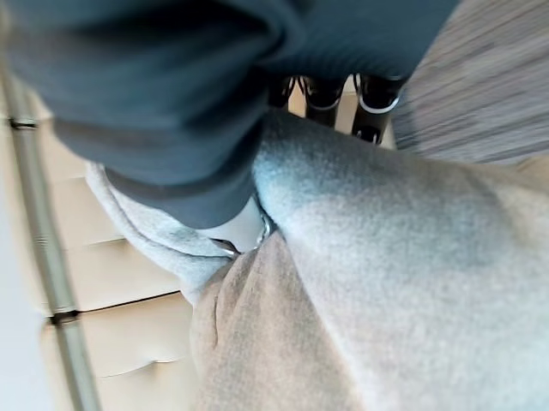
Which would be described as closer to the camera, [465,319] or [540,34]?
[465,319]

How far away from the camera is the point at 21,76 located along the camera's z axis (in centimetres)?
4.6

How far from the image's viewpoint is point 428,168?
87 mm

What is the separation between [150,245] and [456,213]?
0.110 m

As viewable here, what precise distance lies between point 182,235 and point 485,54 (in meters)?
0.676

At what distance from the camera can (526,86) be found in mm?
467

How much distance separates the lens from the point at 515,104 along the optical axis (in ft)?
1.585

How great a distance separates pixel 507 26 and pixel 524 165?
0.609 metres

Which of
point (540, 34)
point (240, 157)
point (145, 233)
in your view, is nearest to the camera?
point (240, 157)

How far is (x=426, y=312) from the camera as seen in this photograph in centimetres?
8.5

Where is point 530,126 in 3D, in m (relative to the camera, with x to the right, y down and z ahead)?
(0.473, -0.164, 0.473)

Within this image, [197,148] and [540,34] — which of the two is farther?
[540,34]

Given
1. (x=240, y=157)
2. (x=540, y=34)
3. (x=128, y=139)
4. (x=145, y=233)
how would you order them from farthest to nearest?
(x=540, y=34) → (x=145, y=233) → (x=240, y=157) → (x=128, y=139)

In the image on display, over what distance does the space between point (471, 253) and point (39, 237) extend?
1.011 meters

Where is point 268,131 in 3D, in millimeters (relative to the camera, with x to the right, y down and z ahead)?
(2, -28, 87)

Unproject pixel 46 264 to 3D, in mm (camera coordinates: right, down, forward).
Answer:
(-633, 133, 797)

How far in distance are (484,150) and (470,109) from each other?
0.086 m

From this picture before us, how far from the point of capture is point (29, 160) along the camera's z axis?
0.804 m

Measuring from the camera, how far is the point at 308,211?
8.9 centimetres

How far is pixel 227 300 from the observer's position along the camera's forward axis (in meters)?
0.109

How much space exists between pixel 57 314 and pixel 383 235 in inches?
39.97

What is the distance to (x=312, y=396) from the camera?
86 millimetres

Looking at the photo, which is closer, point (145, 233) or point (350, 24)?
point (350, 24)
